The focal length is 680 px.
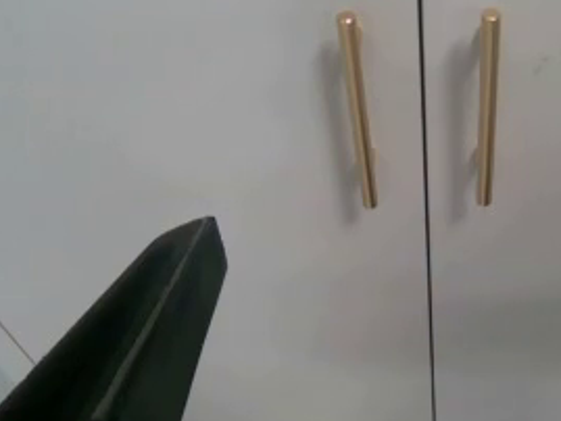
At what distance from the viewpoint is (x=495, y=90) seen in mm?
384

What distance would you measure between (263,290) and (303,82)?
21.2 centimetres

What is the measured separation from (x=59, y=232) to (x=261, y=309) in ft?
0.551

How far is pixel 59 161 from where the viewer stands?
0.499m

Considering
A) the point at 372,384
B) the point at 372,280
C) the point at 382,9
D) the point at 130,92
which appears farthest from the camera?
the point at 372,384

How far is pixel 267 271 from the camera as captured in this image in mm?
560

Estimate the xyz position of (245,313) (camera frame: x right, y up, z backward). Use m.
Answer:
(-0.029, -0.090, -0.604)

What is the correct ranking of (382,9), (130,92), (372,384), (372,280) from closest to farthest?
(382,9), (130,92), (372,280), (372,384)

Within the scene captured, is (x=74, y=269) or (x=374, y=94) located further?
(x=74, y=269)

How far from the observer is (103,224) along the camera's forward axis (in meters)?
0.539

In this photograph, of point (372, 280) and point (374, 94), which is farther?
point (372, 280)

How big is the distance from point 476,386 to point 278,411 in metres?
0.213

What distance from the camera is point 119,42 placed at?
424mm

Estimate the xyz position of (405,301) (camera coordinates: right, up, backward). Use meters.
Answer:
(0.107, -0.077, -0.571)

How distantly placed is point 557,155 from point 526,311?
18.3cm

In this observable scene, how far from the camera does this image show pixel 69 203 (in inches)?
20.72

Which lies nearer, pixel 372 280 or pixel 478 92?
pixel 478 92

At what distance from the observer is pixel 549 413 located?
0.687m

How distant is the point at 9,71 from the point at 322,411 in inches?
17.60

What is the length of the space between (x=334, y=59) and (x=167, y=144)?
0.131 m

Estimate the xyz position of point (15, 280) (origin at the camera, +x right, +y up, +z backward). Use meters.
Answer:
(-0.209, -0.058, -0.599)

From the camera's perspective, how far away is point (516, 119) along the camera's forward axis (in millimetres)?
423

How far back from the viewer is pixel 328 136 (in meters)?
0.453
